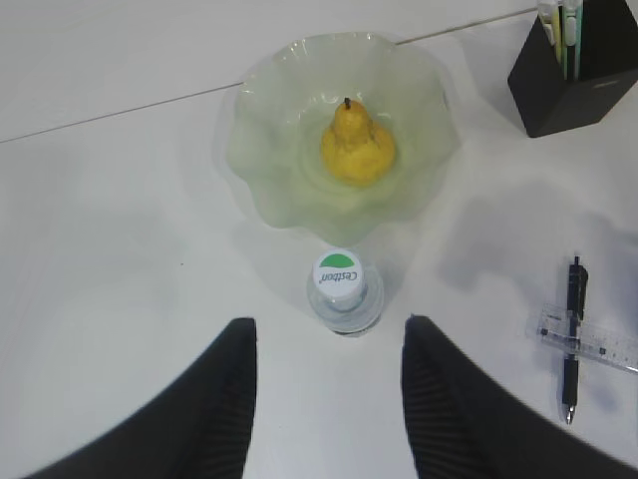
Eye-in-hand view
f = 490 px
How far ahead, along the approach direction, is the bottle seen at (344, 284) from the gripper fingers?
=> about 16.7 centimeters
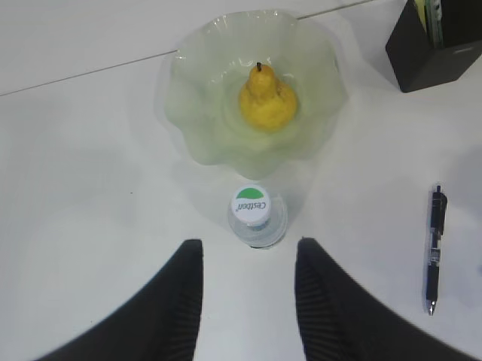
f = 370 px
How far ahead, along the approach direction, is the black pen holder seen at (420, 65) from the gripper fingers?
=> about 33.6 centimeters
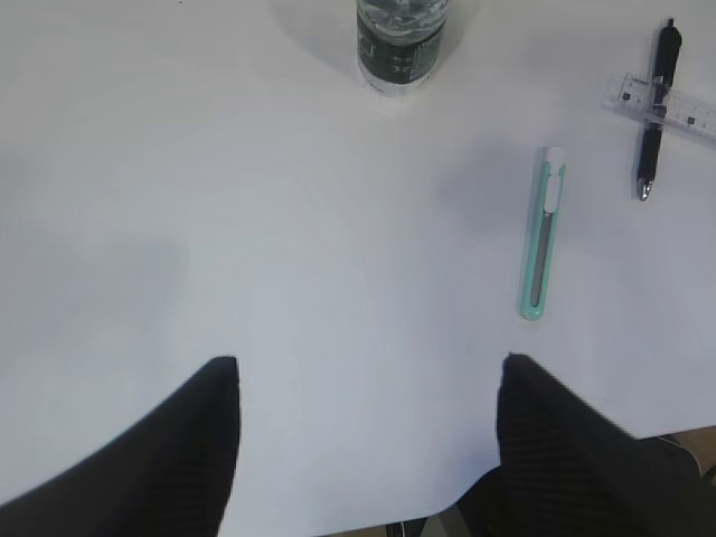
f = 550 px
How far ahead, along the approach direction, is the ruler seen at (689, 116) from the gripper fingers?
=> about 32.9 centimeters
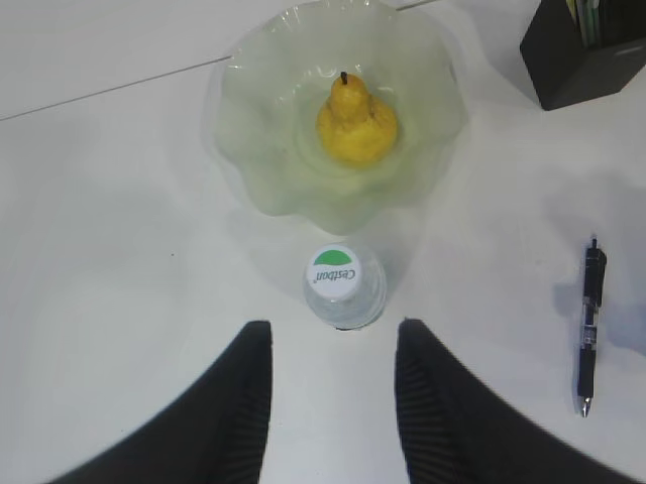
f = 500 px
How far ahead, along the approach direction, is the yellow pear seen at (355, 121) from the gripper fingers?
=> about 31.5 centimeters
